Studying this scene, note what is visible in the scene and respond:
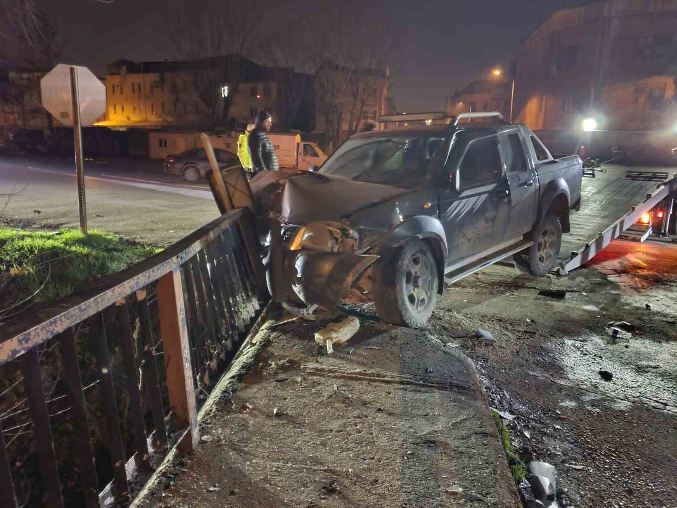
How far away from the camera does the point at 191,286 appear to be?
3.21 meters

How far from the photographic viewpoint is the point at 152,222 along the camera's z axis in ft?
32.5

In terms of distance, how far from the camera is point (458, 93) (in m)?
75.6

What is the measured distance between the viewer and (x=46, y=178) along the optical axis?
17.8 meters

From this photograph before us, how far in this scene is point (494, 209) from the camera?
5.43 meters

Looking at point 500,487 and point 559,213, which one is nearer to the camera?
point 500,487

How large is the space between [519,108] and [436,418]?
200 feet

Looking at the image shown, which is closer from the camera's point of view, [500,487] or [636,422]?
[500,487]

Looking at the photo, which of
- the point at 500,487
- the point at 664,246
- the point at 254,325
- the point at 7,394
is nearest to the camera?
the point at 500,487

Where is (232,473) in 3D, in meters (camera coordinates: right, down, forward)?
(-0.53, 1.10, 2.54)

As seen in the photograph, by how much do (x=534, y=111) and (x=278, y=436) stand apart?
54219 mm

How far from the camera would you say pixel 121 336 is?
233 cm

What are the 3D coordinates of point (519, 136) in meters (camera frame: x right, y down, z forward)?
(2.15, -1.40, 6.04)

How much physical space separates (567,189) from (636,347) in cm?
277

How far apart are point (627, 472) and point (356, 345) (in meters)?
2.01

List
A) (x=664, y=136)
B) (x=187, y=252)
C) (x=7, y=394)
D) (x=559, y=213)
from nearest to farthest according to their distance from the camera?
(x=187, y=252) < (x=7, y=394) < (x=559, y=213) < (x=664, y=136)

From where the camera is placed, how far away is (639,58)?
41094 mm

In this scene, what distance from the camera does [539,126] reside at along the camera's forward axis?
161ft

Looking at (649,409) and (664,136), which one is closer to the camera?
(649,409)

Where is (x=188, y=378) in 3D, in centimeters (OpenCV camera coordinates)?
(-79, 66, 268)

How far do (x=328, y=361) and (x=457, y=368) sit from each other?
96cm

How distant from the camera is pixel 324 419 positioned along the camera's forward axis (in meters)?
3.03

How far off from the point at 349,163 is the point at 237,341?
8.55 feet
